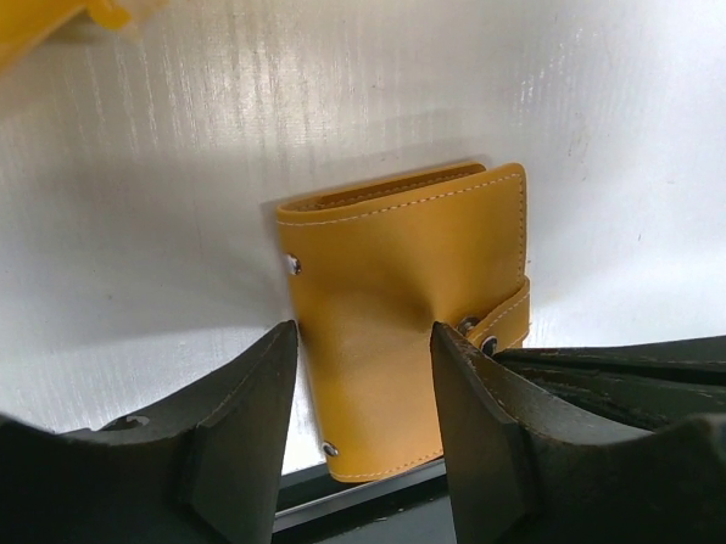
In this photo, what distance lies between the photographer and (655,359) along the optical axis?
0.120 m

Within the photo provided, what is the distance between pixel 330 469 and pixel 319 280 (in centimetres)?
7.9

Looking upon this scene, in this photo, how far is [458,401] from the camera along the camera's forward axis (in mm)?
103

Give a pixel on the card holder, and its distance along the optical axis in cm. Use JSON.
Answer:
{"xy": [396, 284], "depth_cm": 14.3}

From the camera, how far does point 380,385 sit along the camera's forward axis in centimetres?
15.5

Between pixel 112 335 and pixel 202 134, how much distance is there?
62 mm

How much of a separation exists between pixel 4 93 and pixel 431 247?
0.112m

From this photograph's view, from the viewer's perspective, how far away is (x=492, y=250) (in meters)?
0.154

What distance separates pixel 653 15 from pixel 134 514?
20.6 cm

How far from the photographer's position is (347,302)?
5.55 inches

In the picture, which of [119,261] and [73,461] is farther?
[119,261]

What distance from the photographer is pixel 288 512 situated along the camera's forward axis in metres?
0.185

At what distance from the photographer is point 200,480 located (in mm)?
65

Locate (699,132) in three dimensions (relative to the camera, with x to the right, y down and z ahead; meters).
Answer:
(0.139, -0.058, 0.194)

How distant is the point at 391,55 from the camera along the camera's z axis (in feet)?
0.446

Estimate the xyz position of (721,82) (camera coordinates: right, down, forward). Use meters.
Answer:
(0.144, -0.076, 0.189)

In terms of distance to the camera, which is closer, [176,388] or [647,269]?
[176,388]
